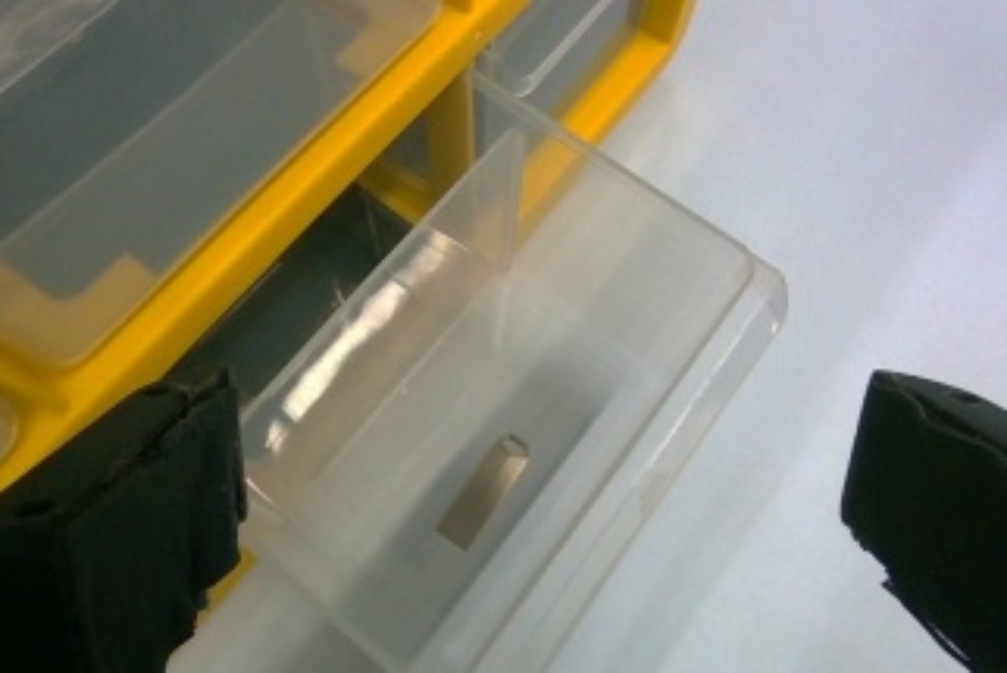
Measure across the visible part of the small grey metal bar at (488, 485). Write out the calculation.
True size ≈ 4.1 cm
Endpoints: (450, 541), (518, 443)
Size in pixels = √((518 - 450)² + (541 - 443)²) = 119 px
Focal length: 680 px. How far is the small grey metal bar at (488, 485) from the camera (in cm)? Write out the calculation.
Depth = focal length × true size / size in pixels = 680 × 4.1 / 119 = 23.4 cm
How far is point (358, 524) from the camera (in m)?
0.234
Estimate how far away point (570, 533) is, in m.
0.132
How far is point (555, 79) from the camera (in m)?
0.231
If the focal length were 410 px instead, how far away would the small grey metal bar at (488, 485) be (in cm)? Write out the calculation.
Depth = focal length × true size / size in pixels = 410 × 4.1 / 119 = 14.1 cm
